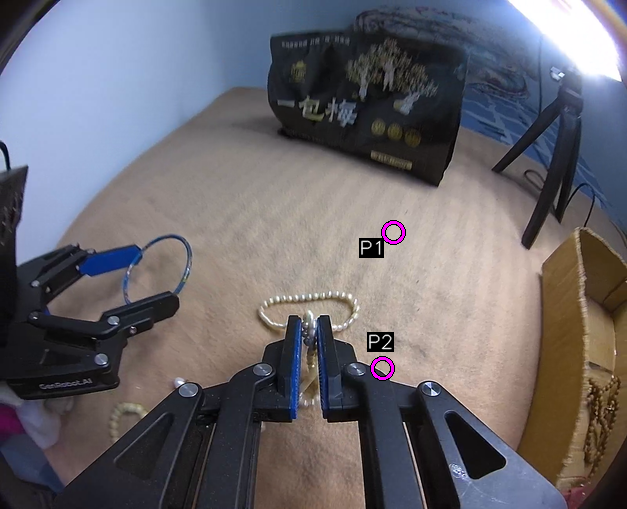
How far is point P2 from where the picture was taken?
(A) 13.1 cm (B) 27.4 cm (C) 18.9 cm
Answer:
A
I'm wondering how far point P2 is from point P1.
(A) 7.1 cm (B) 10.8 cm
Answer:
B
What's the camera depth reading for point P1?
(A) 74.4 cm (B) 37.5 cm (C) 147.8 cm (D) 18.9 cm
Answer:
D
